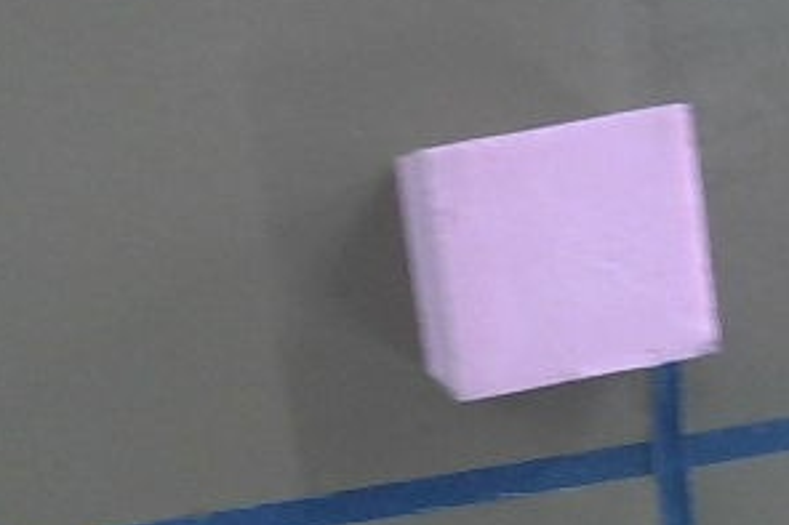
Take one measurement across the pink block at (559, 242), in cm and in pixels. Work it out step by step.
Physical size: about 6.0 cm
Edge pixels: (538, 128), (584, 377)
Size in pixels = sqrt((584 - 538)^2 + (377 - 128)^2) = 253 px
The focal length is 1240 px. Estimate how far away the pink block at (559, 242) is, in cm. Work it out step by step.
Distance from the camera = focal length * physical size / size in pixels = 1240 * 6.0 / 253 = 29.4 cm
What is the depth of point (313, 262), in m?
0.343
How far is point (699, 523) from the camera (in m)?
0.361
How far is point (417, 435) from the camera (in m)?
0.349
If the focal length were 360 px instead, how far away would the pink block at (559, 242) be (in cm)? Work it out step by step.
Distance from the camera = focal length * physical size / size in pixels = 360 * 6.0 / 253 = 8.5 cm
